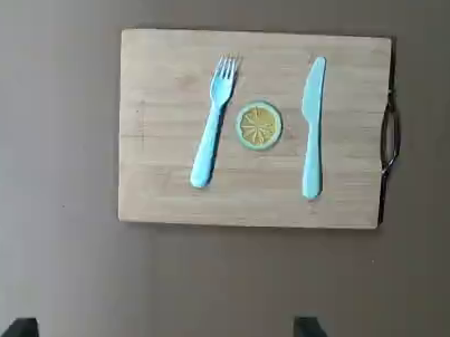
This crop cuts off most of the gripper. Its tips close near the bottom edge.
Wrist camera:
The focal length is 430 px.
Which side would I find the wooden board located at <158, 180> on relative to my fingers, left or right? left
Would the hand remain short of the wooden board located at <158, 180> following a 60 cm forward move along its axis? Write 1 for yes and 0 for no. 0
